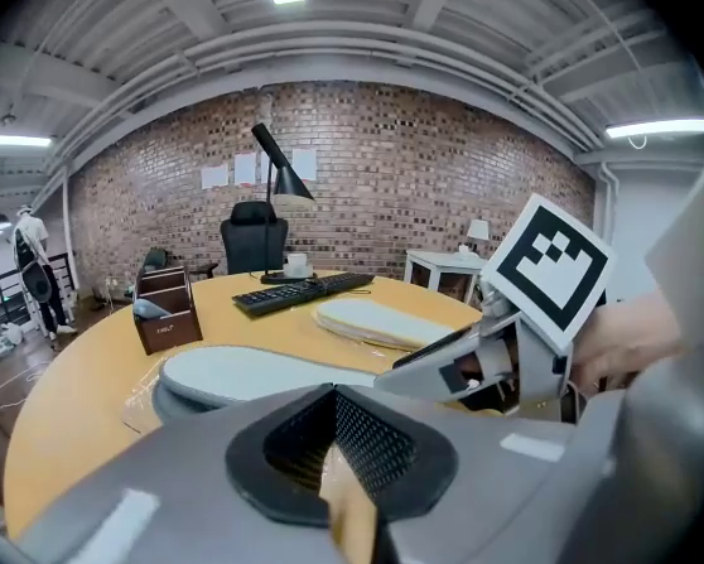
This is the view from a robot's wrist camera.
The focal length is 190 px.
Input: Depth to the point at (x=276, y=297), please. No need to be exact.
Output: Roughly 0.4m.
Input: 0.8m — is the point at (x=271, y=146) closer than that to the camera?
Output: Yes.
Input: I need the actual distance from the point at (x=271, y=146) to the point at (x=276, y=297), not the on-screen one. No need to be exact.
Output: Roughly 0.5m.
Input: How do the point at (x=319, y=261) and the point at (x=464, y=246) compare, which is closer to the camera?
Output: The point at (x=464, y=246).
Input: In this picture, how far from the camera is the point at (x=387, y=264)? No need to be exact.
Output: Roughly 1.9m.
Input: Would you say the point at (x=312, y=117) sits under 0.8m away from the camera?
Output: No.
